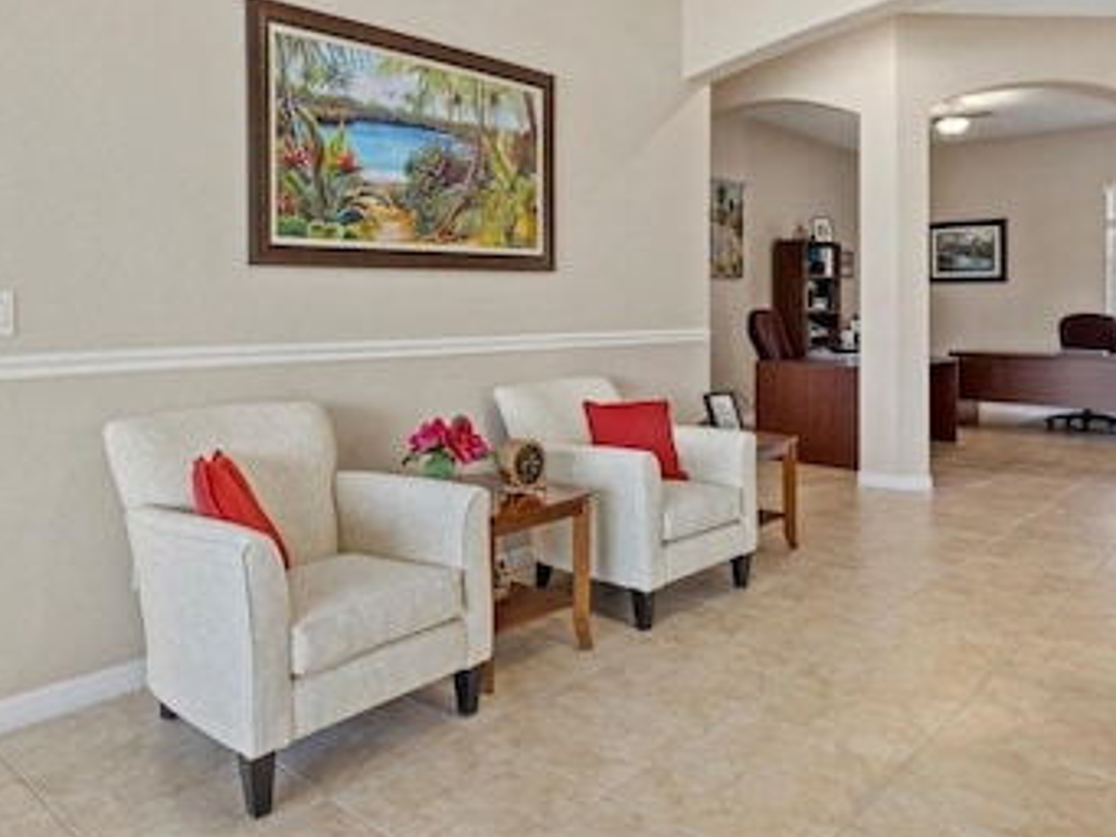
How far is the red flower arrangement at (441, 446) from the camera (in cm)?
295.7
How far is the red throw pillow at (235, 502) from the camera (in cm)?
232.8
